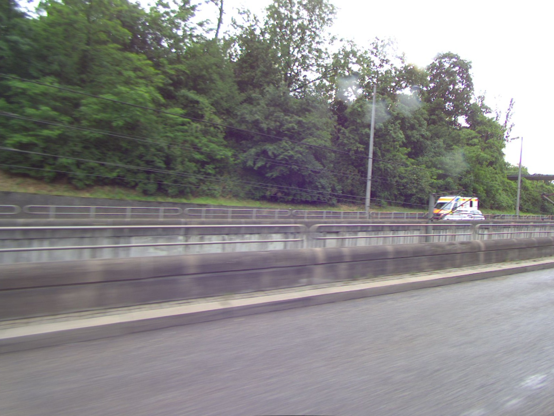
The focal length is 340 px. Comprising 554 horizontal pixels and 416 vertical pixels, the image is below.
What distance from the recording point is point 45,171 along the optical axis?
1985 cm

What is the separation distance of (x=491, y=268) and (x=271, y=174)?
19.2 metres

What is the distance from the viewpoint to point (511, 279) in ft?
23.7

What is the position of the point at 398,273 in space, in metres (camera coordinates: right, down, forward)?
(2.51, 1.29, 6.92)

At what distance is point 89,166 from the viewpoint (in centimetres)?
2128

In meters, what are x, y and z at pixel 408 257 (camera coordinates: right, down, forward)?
(2.85, 1.02, 7.20)

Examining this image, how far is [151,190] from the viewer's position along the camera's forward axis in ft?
74.9

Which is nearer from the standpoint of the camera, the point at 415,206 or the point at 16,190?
the point at 16,190

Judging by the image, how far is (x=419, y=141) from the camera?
128ft

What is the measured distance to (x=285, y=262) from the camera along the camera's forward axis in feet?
18.6

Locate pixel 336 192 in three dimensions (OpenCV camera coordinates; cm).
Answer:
(533, -134, 3030)

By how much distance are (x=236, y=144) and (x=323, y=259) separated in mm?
24665

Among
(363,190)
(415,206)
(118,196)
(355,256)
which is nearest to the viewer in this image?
(355,256)

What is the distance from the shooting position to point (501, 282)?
7.05 metres

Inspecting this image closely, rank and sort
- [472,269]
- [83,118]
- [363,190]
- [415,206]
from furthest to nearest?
[415,206] → [363,190] → [83,118] → [472,269]

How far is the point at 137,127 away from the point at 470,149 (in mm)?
35915

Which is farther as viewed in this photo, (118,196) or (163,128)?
(163,128)

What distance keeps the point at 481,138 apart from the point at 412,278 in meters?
46.1

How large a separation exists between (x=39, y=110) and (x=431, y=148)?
3792 cm

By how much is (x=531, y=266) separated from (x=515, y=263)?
772mm

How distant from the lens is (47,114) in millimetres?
20485

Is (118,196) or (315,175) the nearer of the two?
(118,196)

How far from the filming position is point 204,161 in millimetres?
27017
